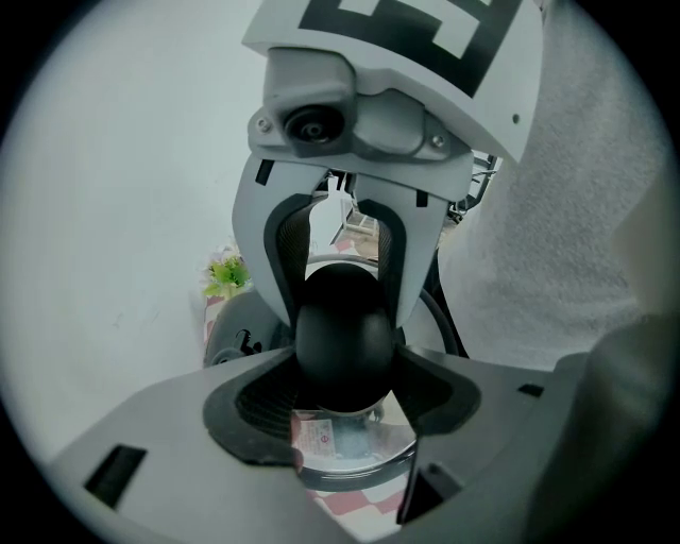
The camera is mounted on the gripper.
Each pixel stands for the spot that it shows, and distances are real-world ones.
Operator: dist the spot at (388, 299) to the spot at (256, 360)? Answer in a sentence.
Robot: Between the spot at (388, 299) and the spot at (256, 360), the distance is 9.3 cm.
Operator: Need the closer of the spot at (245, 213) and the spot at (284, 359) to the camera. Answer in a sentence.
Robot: Of the two, the spot at (245, 213) and the spot at (284, 359), the one nearest the camera is the spot at (284, 359).
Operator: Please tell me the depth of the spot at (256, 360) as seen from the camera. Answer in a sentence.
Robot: The spot at (256, 360) lies at roughly 6.5 cm from the camera.
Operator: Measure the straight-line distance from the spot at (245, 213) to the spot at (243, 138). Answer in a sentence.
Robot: The segment joining the spot at (245, 213) and the spot at (243, 138) has a length of 60.5 cm.
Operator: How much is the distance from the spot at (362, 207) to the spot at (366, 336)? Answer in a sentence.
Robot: A straight line from the spot at (362, 207) to the spot at (366, 336) would be 7.6 cm long.
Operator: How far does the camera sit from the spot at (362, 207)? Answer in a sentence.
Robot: Looking through the camera, the spot at (362, 207) is about 9.3 cm away.
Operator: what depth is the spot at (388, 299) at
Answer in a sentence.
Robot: The camera is separated from the spot at (388, 299) by 11.5 cm.
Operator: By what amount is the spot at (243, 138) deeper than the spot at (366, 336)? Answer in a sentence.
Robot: With the spot at (366, 336) set to zero depth, the spot at (243, 138) sits at 33.2 cm.
